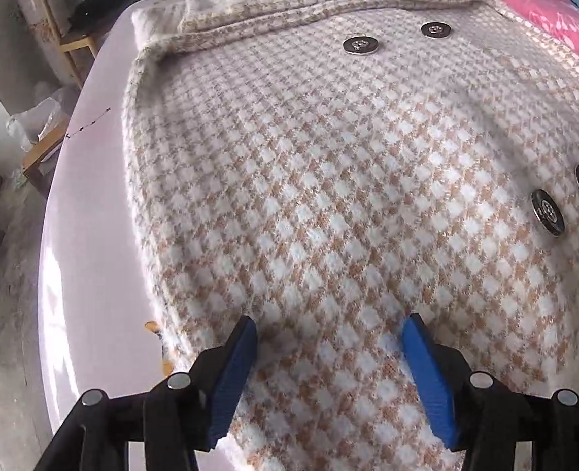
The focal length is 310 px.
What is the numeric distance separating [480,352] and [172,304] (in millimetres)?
127

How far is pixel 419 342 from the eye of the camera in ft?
0.297

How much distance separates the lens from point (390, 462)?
3.45 inches

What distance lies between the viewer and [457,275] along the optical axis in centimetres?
11.6

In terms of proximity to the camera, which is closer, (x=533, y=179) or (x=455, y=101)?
(x=533, y=179)

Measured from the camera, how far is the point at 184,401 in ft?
0.228

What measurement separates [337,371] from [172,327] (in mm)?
67

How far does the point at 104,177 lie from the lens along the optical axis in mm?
181

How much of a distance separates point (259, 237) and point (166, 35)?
23.7 cm

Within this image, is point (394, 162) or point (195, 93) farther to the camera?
point (195, 93)

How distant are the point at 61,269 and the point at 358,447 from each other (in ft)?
0.618

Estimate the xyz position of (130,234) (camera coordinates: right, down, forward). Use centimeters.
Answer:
(-8.7, -0.1, 15.5)

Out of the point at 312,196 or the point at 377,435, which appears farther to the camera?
the point at 312,196

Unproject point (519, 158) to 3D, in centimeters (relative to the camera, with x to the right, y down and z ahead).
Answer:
(12.2, -4.3, 13.1)

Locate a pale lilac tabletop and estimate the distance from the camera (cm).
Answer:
[88, 166], 19.2 cm

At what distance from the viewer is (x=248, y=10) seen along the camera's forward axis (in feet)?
0.804

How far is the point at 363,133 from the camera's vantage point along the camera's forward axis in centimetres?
15.9

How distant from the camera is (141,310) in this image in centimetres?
13.5
